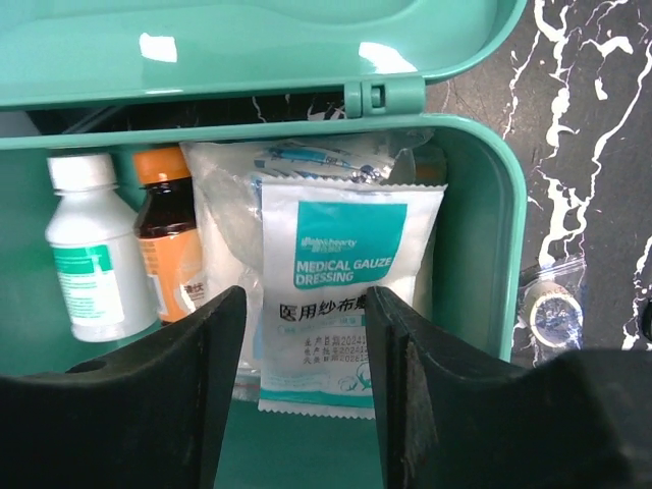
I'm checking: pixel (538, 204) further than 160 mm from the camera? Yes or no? yes
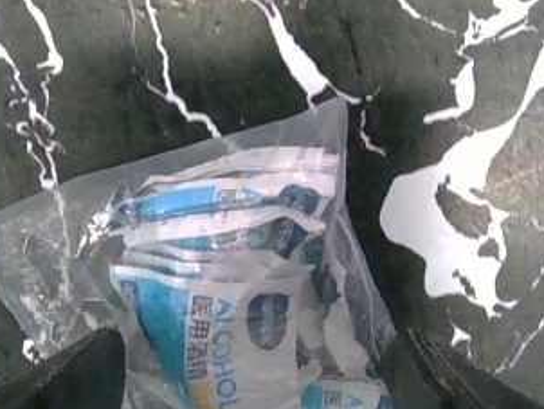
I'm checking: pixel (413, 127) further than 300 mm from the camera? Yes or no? no
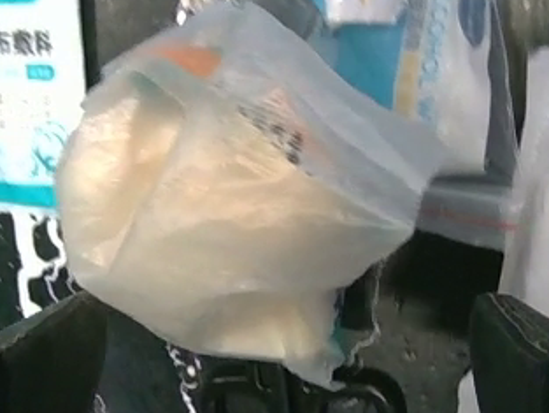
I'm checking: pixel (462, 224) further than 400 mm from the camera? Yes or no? no
